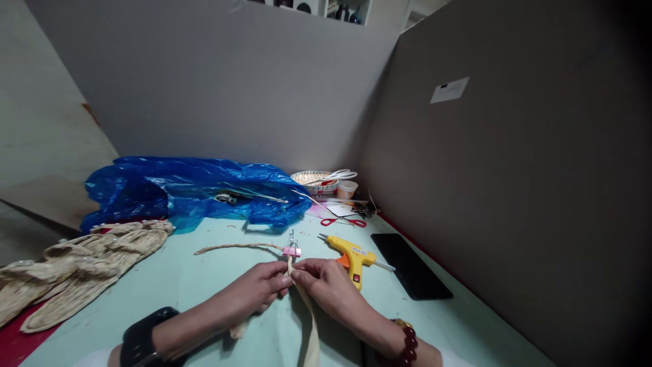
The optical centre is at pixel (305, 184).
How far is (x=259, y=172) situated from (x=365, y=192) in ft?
1.223

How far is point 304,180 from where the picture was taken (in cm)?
59.3

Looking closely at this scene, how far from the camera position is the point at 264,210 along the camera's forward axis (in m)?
0.395

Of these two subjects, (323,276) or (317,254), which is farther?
(317,254)

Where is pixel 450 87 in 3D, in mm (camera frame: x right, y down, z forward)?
(269, -240, 295)

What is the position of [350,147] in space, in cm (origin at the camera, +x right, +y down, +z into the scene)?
(16.7, -18.5, 61.1)

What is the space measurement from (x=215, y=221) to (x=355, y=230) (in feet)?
1.169

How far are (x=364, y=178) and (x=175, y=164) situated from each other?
1.899ft

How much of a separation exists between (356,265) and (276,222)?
18.9cm

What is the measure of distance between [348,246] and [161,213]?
0.465 meters

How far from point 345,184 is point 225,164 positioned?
0.388 m

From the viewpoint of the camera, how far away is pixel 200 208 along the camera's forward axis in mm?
393

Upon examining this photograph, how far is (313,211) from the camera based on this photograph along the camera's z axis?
0.473 metres

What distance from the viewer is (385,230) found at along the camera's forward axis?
0.414 m

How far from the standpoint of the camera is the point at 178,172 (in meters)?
0.422

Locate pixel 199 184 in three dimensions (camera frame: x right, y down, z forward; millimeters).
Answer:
(-300, 4, 445)

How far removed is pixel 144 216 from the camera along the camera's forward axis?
0.403m

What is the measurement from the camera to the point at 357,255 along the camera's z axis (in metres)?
0.304

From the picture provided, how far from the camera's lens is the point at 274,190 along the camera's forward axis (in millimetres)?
514
